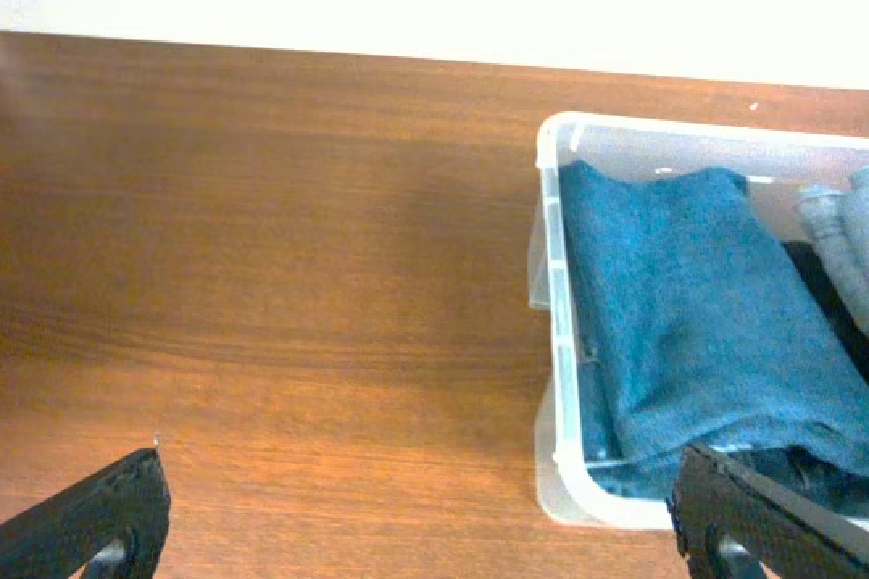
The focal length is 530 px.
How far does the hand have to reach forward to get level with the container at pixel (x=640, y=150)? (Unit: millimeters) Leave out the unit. 325
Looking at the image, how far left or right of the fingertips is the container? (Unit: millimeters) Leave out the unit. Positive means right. +161
